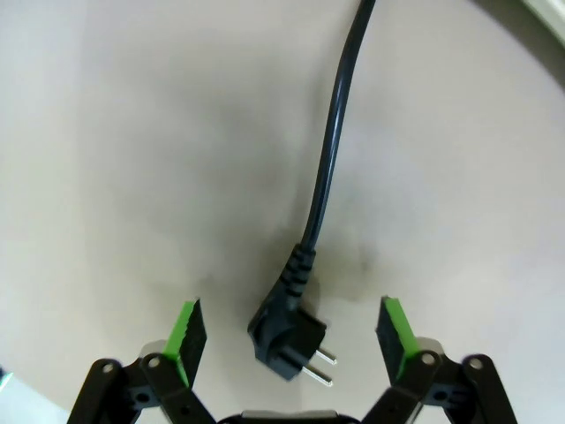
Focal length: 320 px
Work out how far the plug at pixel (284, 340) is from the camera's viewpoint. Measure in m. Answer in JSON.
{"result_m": 0.14}
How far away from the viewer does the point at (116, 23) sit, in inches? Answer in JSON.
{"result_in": 5}
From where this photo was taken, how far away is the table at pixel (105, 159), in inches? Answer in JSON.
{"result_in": 6}
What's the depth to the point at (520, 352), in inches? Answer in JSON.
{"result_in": 7}
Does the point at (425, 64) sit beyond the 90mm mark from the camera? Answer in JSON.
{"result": true}
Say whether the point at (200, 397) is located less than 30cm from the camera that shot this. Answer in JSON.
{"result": true}
